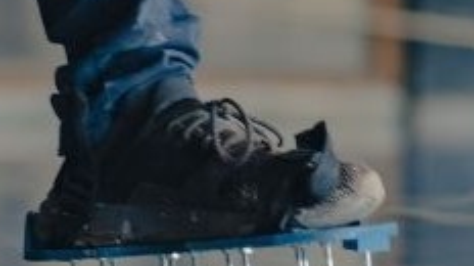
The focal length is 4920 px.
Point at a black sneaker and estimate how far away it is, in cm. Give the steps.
Position in the image: (197, 181)
Opposite edges: (50, 193), (372, 172)
Apparent size = √((372 − 50)² + (193 − 172)²) = 323 px
True size ≈ 26.2 cm
Distance from the camera = focal length × true size / apparent size = 4920 × 26.2 / 323 = 399.1 cm
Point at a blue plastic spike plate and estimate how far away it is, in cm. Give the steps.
Position in the image: (205, 246)
Opposite edges: (25, 250), (393, 234)
Apparent size = √((393 − 25)² + (250 − 234)²) = 368 px
True size ≈ 29.5 cm
Distance from the camera = focal length × true size / apparent size = 4920 × 29.5 / 368 = 394.4 cm
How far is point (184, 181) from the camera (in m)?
3.985
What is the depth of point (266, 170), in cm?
392.4
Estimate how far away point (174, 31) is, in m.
4.142
